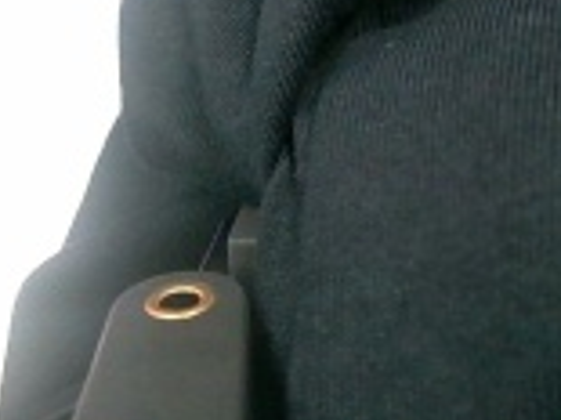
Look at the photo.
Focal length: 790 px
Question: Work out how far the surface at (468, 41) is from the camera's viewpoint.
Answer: Seen from the camera, the surface at (468, 41) lies at a depth of 7.6 centimeters.

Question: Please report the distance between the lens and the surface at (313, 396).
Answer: The surface at (313, 396) has a depth from the camera of 7.2 centimeters.

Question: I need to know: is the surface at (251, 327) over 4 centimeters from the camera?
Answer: yes

